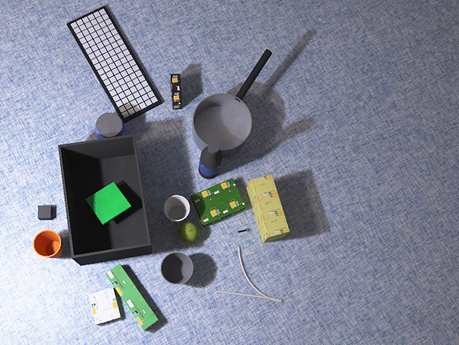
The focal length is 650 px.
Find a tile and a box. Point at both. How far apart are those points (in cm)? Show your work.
Tile: at (108, 203), depth ≈ 177.8 cm
Box: at (218, 202), depth ≈ 183.6 cm
Offset in the image plane ≈ 30.1 cm
Depth offset = 183.6 - 177.8 = 5.8 cm
Distance = √(offset in the image plane² + depth offset²) = √(30.1² + 5.8²) = 30.7 cm
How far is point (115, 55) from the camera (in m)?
1.935
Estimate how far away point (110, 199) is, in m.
1.784
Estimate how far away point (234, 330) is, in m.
1.783
